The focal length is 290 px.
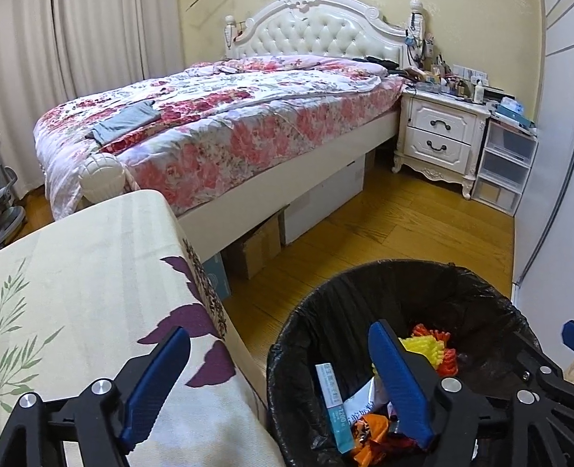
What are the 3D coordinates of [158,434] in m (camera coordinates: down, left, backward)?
(0.101, 0.065, -0.109)

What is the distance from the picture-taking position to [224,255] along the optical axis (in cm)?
98.7

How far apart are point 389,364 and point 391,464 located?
221mm

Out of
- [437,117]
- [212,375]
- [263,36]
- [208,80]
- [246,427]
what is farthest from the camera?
[263,36]

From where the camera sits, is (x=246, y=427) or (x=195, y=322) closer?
(x=246, y=427)

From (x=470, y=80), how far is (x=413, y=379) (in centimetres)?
211.2

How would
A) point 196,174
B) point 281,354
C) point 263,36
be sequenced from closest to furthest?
point 281,354
point 196,174
point 263,36

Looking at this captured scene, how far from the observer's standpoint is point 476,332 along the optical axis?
0.270 metres

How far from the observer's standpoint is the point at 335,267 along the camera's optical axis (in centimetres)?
110.3

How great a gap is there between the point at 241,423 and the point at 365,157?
1.588m

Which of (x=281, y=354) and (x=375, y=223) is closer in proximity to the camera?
(x=281, y=354)

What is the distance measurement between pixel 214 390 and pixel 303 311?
133 millimetres

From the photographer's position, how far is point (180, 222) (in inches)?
26.52

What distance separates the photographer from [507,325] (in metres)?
0.232

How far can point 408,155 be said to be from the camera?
1.627m

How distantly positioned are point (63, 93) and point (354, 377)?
2.978 m

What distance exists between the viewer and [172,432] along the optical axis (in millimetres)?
112

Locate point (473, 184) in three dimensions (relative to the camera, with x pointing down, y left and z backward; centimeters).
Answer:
(-31.4, -112.5, -145.6)

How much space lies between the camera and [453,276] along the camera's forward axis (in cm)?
28.5

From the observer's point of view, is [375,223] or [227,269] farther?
[375,223]

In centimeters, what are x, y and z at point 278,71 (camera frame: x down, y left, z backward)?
(-89.6, 4.0, -141.3)

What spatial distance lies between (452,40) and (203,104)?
1789 mm

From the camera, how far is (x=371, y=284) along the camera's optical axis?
29.9 centimetres
